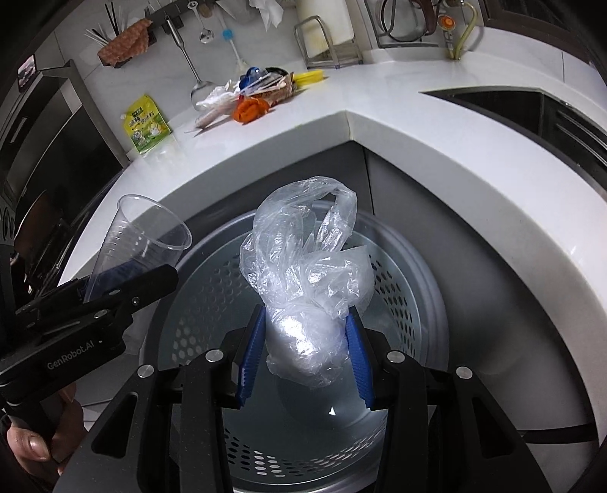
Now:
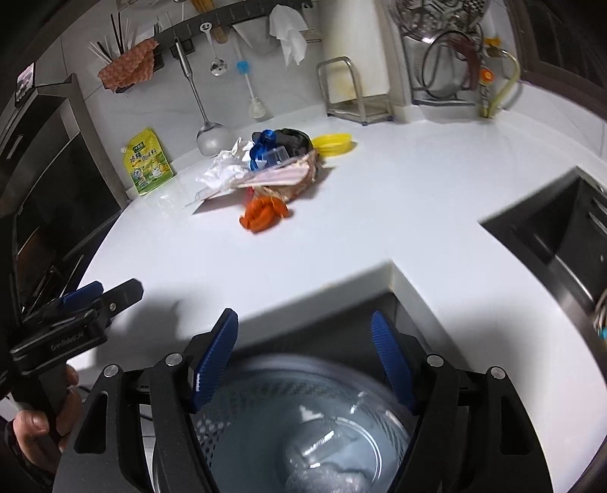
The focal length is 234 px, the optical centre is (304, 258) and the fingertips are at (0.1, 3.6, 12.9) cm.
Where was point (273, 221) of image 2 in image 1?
[259, 114]
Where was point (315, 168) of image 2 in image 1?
[292, 86]
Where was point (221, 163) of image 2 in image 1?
[216, 93]
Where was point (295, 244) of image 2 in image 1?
[275, 119]
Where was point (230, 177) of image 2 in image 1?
[224, 95]
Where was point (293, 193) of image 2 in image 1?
[274, 100]
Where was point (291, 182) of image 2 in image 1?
[272, 89]
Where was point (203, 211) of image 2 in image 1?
[202, 133]
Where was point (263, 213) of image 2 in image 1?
[251, 108]
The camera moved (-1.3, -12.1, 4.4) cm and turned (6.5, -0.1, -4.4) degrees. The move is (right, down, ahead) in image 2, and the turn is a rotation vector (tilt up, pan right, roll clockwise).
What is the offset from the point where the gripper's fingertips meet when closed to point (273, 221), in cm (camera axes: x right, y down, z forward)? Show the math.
In image 1: (259, 114)
Lens distortion: too large to triangulate
Estimated depth ≈ 23.8 cm
Right of the camera = (x − centre x) × depth / focal length = (273 − 304) × 23.8 / 234 = -3.2 cm
Down from the camera = (y − centre y) × depth / focal length = (221 − 258) × 23.8 / 234 = -3.8 cm
Offset = (right, down, depth) − fingertips = (-3.2, -3.8, 23.8) − (0.1, 3.6, 12.9) = (-3.3, -7.4, 10.9) cm
Between the fingers? no
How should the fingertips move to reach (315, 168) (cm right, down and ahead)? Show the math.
In image 1: (292, 86)
Lens distortion: too large to triangulate
Estimated depth ≈ 29.3 cm
Right of the camera ≈ 1.5 cm
Down from the camera ≈ -12.0 cm
Offset = (right, down, depth) − fingertips = (1.5, -12.0, 29.3) − (0.1, 3.6, 12.9) = (1.4, -15.6, 16.4) cm
Between the fingers? no
